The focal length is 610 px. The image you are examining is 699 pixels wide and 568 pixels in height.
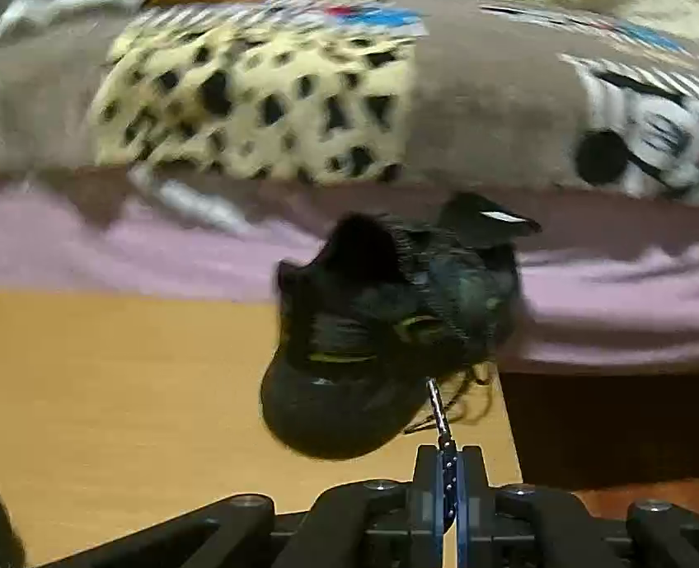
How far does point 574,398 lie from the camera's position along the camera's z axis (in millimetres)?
727

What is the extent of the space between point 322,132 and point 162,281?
0.201m

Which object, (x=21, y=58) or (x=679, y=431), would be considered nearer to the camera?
(x=21, y=58)

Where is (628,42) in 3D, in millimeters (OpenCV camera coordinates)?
(403, -369, 798)

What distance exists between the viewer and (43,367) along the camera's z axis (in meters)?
0.429

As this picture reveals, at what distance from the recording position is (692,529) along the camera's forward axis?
0.236ft

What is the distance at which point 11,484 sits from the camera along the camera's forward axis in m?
0.332

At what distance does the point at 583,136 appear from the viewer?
1.772 feet

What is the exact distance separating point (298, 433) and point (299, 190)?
0.876ft

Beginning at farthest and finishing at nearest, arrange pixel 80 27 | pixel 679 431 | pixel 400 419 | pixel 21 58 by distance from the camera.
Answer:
pixel 679 431 > pixel 80 27 > pixel 21 58 > pixel 400 419

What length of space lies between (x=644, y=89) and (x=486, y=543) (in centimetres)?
57.9

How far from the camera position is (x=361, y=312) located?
0.348 metres

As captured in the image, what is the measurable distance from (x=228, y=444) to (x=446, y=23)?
560 mm

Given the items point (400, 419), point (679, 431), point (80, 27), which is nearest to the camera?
point (400, 419)

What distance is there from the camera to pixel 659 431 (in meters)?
0.788

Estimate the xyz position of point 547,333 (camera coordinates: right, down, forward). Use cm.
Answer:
(19.7, 4.9, 58.7)

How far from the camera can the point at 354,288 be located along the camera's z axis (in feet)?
1.149

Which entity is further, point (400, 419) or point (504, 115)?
point (504, 115)

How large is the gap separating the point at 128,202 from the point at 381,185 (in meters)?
0.243

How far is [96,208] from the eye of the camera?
22.04 inches

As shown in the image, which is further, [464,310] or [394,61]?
[394,61]

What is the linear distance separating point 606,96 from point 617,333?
0.243 meters

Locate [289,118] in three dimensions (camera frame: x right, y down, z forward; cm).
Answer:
(-5.6, -14.7, 53.4)
